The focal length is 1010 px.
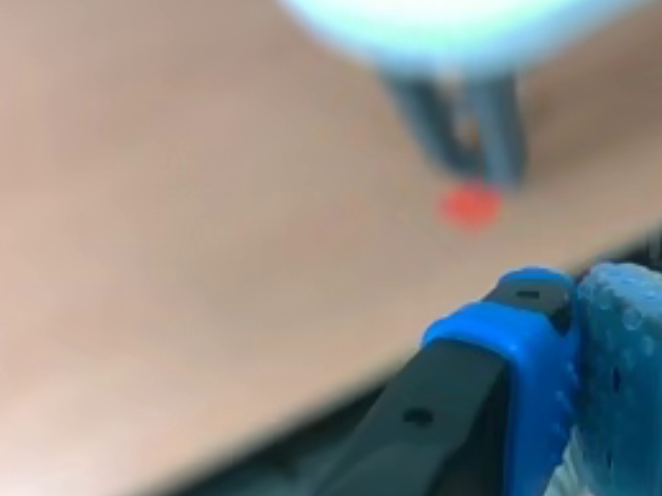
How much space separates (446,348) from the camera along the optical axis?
105mm

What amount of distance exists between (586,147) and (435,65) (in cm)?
21.2

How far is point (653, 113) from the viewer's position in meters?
0.44

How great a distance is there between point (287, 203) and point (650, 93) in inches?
6.88

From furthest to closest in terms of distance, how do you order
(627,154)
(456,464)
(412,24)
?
1. (627,154)
2. (412,24)
3. (456,464)

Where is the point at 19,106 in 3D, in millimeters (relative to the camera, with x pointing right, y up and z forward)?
(-148, 68, 515)

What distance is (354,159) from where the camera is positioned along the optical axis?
0.47 m

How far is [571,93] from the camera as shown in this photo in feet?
1.49

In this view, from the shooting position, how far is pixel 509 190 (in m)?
0.45

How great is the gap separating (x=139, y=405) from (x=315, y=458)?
165 mm

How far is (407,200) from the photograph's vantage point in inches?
18.26

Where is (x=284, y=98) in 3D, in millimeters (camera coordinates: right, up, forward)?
(-20, 70, 485)

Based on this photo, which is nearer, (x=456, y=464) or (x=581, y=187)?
(x=456, y=464)

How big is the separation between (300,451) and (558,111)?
0.885 ft

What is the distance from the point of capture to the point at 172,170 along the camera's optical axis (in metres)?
0.49

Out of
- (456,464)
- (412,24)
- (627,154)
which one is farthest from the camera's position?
(627,154)

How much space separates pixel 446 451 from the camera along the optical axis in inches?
3.38

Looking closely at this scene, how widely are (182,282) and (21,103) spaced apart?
121mm

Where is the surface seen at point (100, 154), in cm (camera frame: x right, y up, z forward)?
(-10.7, 4.4, 50.1)

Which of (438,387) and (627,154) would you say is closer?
(438,387)

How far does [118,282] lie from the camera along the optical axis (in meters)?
0.49

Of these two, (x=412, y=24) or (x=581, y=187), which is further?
(x=581, y=187)

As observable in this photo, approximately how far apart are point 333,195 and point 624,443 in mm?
364
